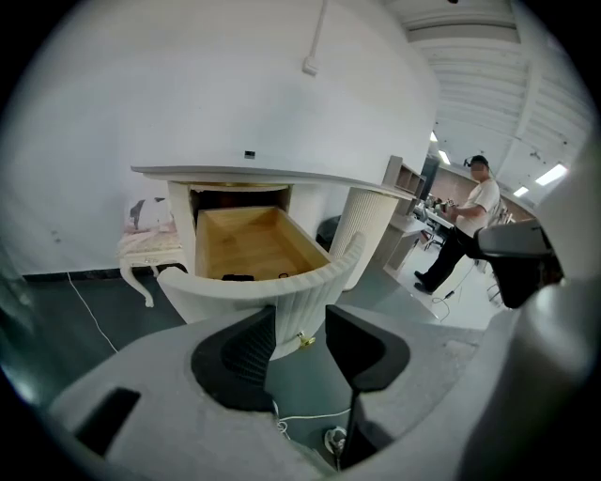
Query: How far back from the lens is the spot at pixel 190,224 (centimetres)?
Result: Around 30.4 cm
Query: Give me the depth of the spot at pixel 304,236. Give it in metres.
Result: Around 0.306 m
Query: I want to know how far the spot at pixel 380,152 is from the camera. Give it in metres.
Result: Around 1.091 m
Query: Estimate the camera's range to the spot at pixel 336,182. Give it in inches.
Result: Around 13.5 in
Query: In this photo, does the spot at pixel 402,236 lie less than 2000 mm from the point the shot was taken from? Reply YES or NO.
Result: YES
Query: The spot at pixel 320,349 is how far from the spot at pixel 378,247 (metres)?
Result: Around 1.183 m
